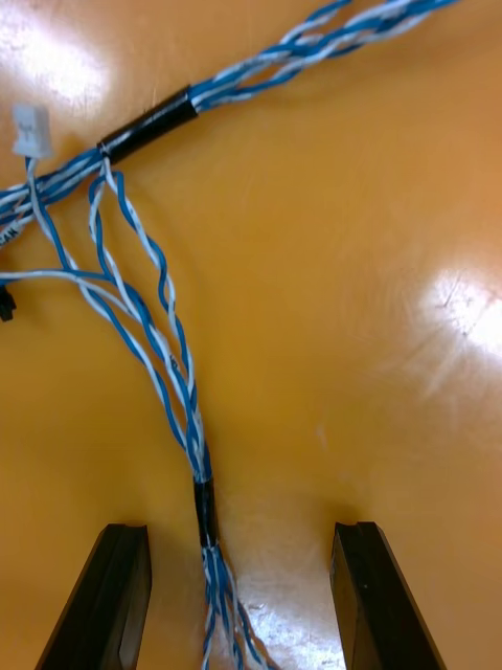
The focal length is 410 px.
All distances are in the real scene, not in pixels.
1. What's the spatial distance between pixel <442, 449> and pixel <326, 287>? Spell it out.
forty-nine millimetres
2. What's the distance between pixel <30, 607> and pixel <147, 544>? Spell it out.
thirty-seven millimetres
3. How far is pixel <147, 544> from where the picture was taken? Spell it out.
one hundred millimetres
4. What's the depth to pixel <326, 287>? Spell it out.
ninety millimetres
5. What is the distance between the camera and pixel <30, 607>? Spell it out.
one hundred five millimetres
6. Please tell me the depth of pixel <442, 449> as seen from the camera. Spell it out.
ninety-eight millimetres
